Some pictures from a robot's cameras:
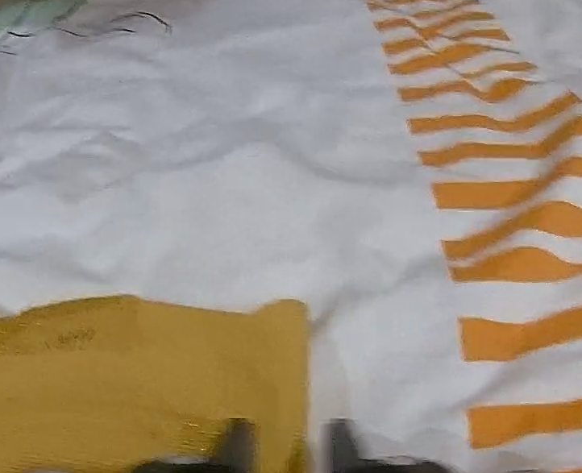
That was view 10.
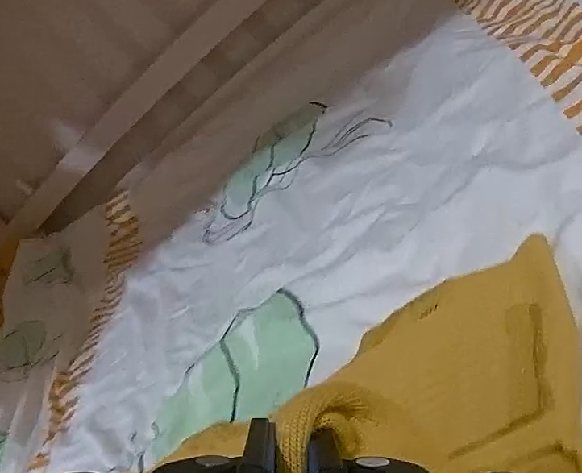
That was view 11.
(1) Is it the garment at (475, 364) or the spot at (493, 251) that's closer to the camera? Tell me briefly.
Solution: The garment at (475, 364) sits closer.
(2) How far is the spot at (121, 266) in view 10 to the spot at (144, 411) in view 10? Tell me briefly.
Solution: They're about 0.089 m apart.
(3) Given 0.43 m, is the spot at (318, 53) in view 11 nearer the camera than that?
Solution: No
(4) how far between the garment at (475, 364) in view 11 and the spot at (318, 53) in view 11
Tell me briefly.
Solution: About 0.845 m, straight-line.
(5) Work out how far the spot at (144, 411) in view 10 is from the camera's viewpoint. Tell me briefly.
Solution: Close to 0.195 m.
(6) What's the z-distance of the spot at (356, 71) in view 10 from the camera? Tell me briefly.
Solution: 0.357 m from the camera.
